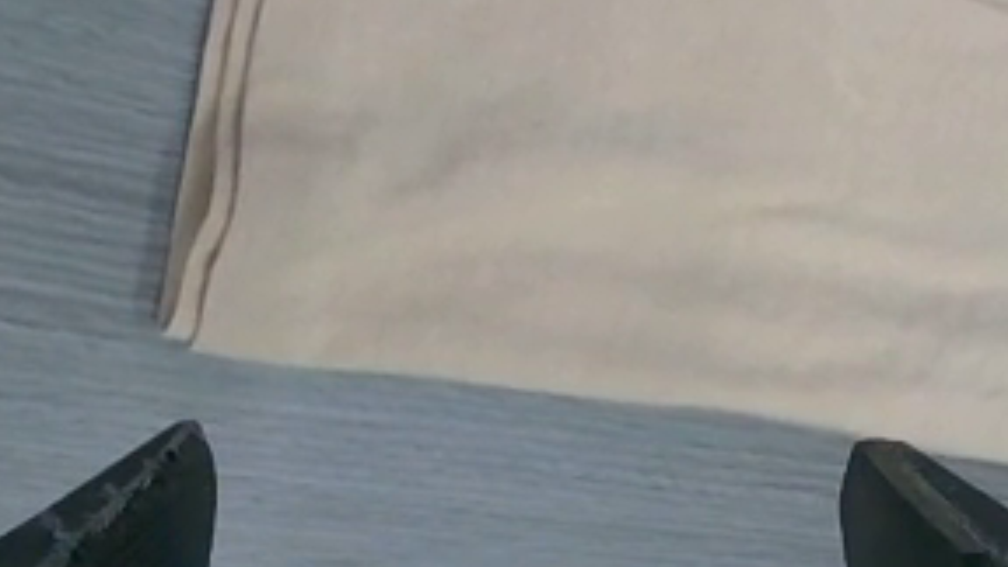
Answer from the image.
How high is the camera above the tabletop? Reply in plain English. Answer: The camera is at 0.310 m.
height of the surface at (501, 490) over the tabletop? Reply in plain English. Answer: It's 0.000 m up.
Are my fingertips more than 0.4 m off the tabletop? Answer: No.
